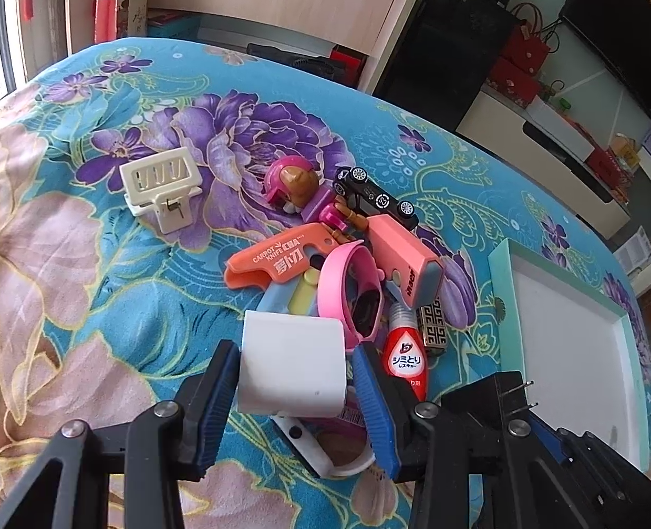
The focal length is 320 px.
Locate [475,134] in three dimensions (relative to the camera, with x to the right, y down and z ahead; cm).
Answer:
(66.3, -55.7, 121.8)

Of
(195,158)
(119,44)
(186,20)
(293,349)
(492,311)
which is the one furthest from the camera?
(186,20)

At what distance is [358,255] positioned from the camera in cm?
20.1

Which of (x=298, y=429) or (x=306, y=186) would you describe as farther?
(x=306, y=186)

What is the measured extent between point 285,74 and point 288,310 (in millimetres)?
327

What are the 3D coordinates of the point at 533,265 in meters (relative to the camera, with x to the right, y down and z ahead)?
(0.214, 0.001, 0.281)

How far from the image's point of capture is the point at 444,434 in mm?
69

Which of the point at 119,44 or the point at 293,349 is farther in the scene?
the point at 119,44

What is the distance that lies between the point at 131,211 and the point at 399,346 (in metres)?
0.19

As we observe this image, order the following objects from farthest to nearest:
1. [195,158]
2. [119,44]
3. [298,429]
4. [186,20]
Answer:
[186,20] → [119,44] → [195,158] → [298,429]

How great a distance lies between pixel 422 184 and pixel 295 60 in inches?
32.77

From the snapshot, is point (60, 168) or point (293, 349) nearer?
point (293, 349)

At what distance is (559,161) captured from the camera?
1184 mm

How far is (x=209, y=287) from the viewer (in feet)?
0.59

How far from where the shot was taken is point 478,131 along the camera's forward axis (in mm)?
1197

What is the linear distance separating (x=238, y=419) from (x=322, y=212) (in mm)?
133

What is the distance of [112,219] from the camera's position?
17.9 centimetres

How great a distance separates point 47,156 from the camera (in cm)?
17.0

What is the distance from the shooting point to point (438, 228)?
0.934 ft

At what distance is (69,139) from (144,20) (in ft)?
4.12

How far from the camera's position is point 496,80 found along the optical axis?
3.734 ft

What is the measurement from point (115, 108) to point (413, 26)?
1158 millimetres

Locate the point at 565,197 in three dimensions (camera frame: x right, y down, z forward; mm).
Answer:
(1268, -343, 1321)
